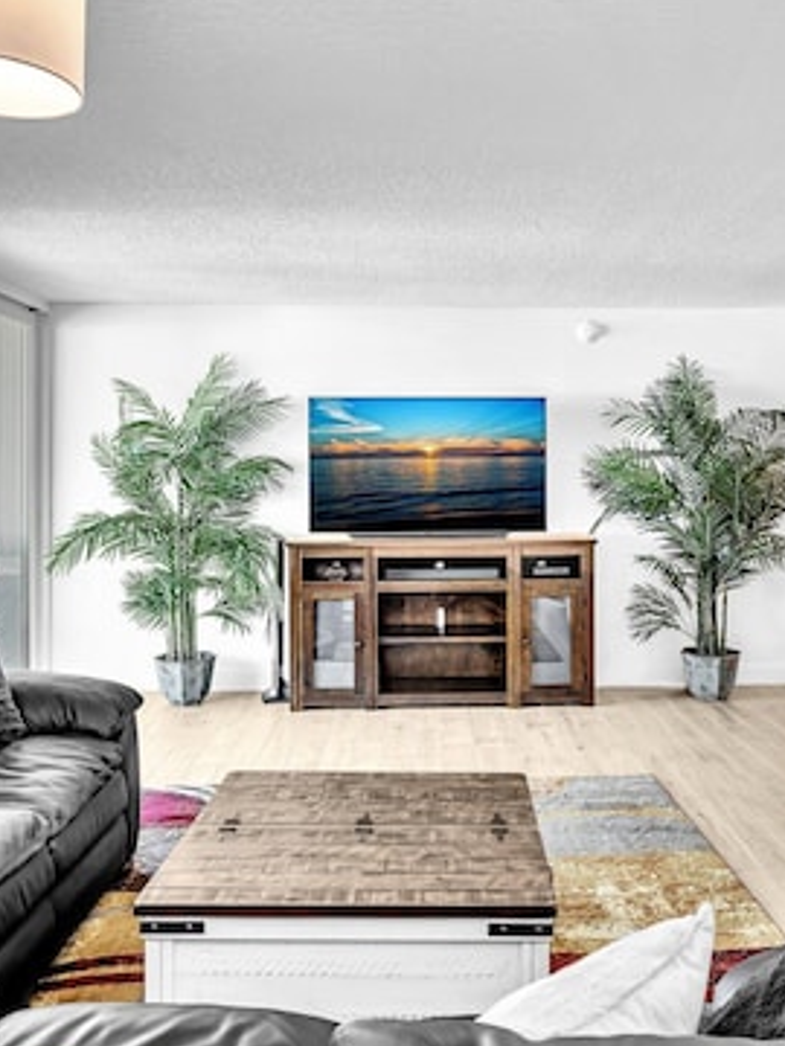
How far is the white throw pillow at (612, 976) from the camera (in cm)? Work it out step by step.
Opposite edges: (476, 1021), (714, 927)
Real size ≈ 26.2 cm
Size in the image = √((714 - 476)² + (1021 - 927)²) = 256 px
Focal length ≈ 1070 px
Depth = focal length · real size / size in the image = 1070 · 26.2 / 256 = 109.5 cm
